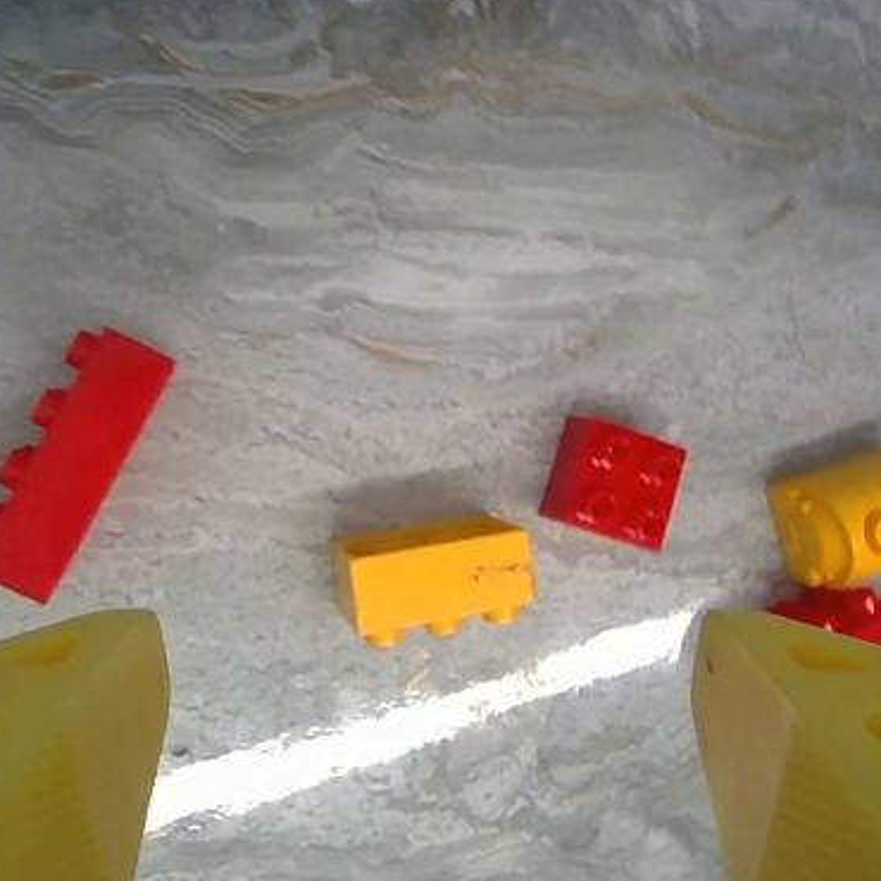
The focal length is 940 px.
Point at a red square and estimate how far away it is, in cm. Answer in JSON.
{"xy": [613, 486], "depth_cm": 26.4}
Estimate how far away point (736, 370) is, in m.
0.297
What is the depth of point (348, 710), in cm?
25.8
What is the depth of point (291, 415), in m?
0.261
